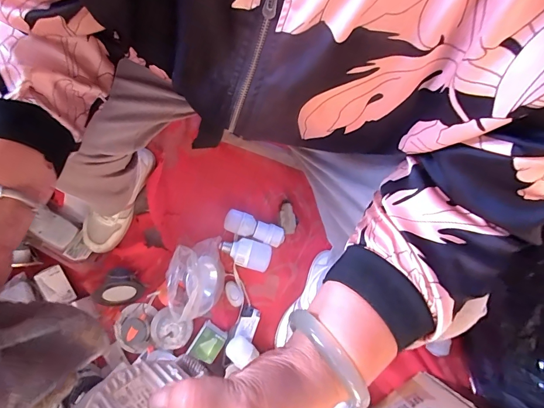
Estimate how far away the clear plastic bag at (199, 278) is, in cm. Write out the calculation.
Edges: (197, 243), (196, 318)
Actual span ≈ 14.7 cm
Span in pixels = √((197 − 196)² + (318 − 243)²) = 75 px
Focal length ≈ 360 px
Distance = focal length × actual span ÷ span in pixels = 360 × 14.7 ÷ 75 = 70.6 cm
